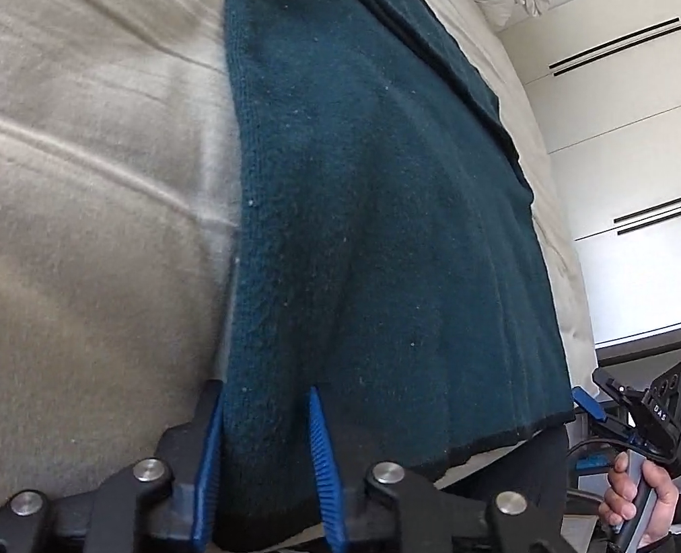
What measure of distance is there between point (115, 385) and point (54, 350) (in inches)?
0.64

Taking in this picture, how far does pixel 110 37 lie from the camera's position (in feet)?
0.321

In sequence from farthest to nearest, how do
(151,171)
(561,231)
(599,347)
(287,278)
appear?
(599,347), (561,231), (287,278), (151,171)

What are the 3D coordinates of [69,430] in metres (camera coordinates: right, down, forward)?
(-0.055, 0.033, 0.068)

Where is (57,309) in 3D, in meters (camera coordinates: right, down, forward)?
(-0.060, 0.007, 0.073)

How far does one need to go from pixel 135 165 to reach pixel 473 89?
1.375ft

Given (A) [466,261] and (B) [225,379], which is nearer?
(B) [225,379]

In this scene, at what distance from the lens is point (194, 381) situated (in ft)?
0.322

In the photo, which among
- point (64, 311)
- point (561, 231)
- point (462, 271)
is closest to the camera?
point (64, 311)

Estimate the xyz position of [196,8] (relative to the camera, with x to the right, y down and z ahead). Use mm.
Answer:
(-53, -110, 134)

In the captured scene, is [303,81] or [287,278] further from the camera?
[303,81]

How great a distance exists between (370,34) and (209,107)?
0.596 ft

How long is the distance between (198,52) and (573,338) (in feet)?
2.483

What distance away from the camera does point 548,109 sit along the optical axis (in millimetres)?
1901

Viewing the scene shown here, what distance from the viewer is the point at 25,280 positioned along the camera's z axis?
0.222 feet

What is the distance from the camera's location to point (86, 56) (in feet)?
0.297

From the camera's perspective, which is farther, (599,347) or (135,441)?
(599,347)

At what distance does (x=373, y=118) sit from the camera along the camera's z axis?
0.662ft

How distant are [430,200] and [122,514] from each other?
0.693 ft

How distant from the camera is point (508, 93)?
35.00 inches

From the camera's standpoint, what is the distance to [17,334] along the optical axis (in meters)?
0.064

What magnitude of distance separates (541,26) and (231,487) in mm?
2760

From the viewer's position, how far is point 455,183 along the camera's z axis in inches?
10.49
